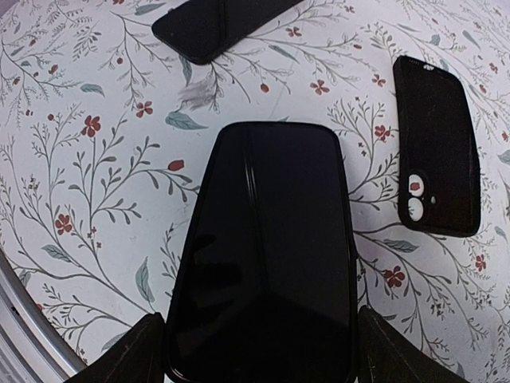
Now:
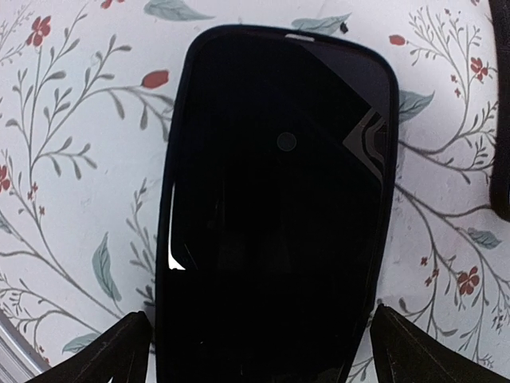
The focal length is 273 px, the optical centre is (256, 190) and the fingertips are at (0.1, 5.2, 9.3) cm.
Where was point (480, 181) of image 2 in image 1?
[388, 207]
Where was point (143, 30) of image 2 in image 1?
[166, 134]
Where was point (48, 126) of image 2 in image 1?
[104, 191]
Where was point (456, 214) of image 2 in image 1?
[371, 231]
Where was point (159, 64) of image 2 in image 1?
[178, 156]
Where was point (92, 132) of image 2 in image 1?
[137, 195]
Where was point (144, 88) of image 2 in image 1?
[170, 170]
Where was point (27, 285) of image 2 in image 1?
[79, 299]
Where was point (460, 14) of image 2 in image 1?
[367, 98]
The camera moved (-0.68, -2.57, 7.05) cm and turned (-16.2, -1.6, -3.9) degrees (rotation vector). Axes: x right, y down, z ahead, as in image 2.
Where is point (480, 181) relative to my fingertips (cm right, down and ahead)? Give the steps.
Same point in image 1: (388, 207)
Lens distortion: too large to triangulate
Estimated depth ≈ 9.5 cm
Right of the camera ≈ 10.2 cm
Down from the camera ≈ -0.4 cm
From the fingertips = (right, down, depth) − fingertips = (10.2, -0.4, 9.5) − (0.1, 5.2, 9.3) = (10.1, -5.6, 0.2) cm
Would the fingertips close on that exact spot? no
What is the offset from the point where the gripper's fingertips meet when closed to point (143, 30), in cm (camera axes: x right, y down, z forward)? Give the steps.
Same point in image 1: (166, 134)
Lens distortion: too large to triangulate
Estimated depth ≈ 9.2 cm
Right of the camera ≈ -4.6 cm
Down from the camera ≈ -6.5 cm
From the fingertips = (right, down, depth) − fingertips = (-4.6, -6.5, 9.2) − (0.1, 5.2, 9.3) = (-4.7, -11.7, -0.1) cm
Would the fingertips close on that exact spot? no
